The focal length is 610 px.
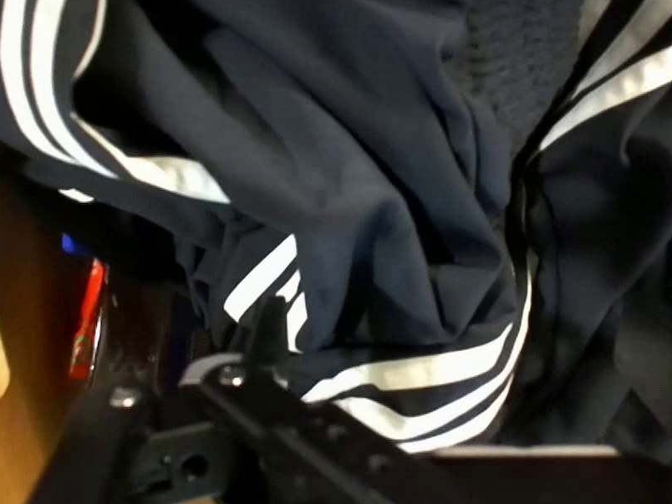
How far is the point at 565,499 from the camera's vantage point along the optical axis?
8.7 centimetres

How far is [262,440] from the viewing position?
0.316 feet

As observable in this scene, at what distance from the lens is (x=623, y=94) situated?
7.54 inches

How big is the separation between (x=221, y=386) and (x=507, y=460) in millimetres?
52

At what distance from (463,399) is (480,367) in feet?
0.036

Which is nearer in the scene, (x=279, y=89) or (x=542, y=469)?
(x=542, y=469)

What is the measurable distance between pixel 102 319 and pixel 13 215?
0.071m

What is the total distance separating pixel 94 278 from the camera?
344 mm

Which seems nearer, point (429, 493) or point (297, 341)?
point (429, 493)

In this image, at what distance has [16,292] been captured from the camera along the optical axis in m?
0.304

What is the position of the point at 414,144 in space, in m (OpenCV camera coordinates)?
(0.021, -0.028, 0.160)

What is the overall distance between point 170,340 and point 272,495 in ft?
0.889

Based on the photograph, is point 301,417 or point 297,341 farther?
point 297,341

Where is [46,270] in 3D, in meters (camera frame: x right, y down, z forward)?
(-0.156, 0.010, 0.331)

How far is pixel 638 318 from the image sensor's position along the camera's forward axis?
15.0 centimetres

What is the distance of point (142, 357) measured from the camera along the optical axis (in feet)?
1.130

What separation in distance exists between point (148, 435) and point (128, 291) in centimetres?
25.9

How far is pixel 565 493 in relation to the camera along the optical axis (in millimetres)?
88

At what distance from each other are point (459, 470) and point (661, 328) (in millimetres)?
73

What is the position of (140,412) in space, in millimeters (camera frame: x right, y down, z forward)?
(-33, 27, 104)

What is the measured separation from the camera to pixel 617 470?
0.308 feet
